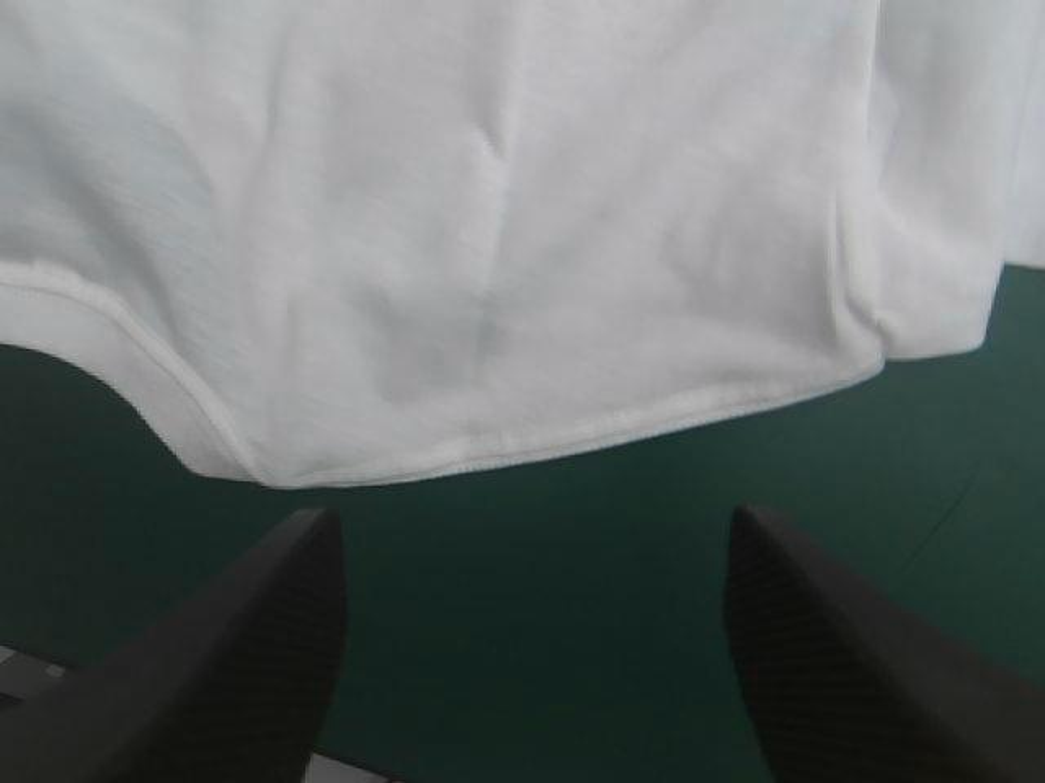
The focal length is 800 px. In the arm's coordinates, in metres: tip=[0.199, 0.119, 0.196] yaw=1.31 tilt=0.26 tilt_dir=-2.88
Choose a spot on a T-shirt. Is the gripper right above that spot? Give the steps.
T-shirt: at (364, 240)
Spot straight below the gripper: (577, 408)
Gap right in the image ≈ -0.063 m
Gap up in the image ≈ 0.047 m
Image right, in the arm's axes = (cos(yaw), sin(yaw)) = (cos(1.31), sin(1.31)) = (0.258, 0.966)
Image up, in the arm's axes = (-sin(yaw), cos(yaw)) = (-0.966, 0.258)
Move = gap right × image right + gap up × image up = -0.063 × (0.258, 0.966) + 0.047 × (-0.966, 0.258) = (-0.062, -0.049) m
Target = tip + move = (0.199, 0.119) + (-0.062, -0.049) = (0.137, 0.070) m
Distance to move = √((-0.062)² + (-0.049)²) = 0.079 m
Lined up (within 0.02 m)? 0.079 ≥ 0.02, so no
